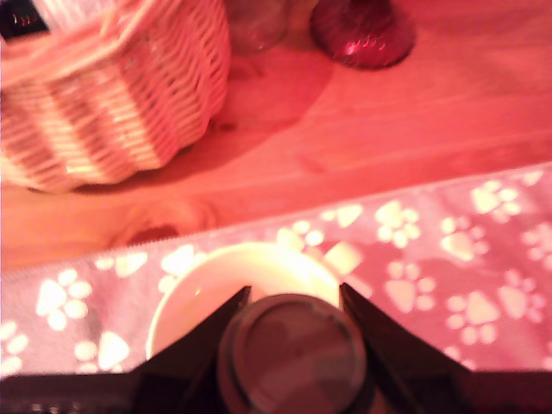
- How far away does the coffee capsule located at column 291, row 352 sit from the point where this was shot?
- 0.084m
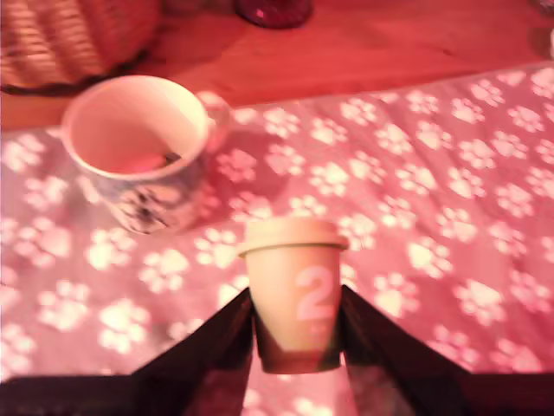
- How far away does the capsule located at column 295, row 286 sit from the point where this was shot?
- 0.106m
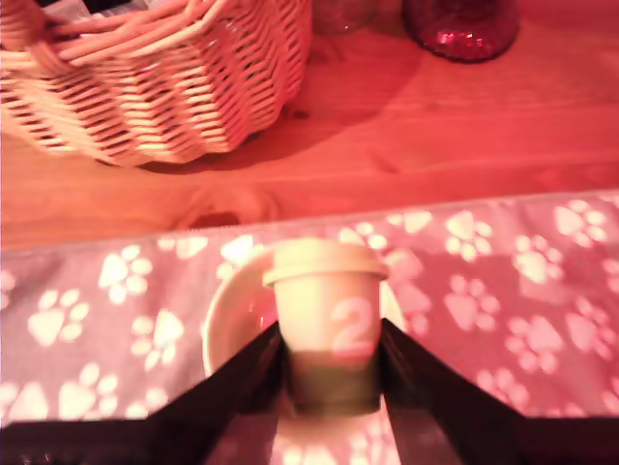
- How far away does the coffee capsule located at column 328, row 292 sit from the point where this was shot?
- 0.108m
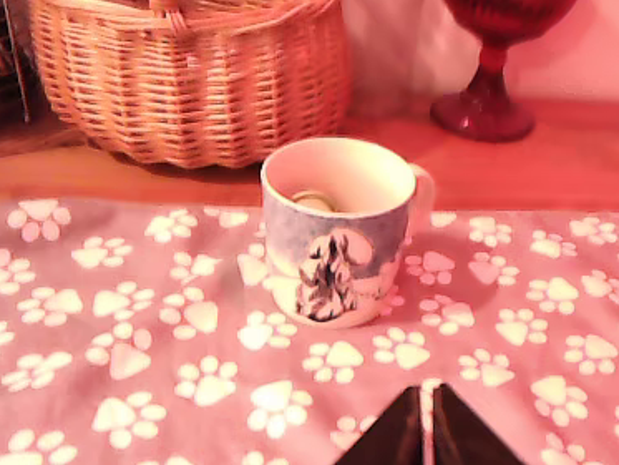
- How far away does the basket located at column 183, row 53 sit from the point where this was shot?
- 0.482m
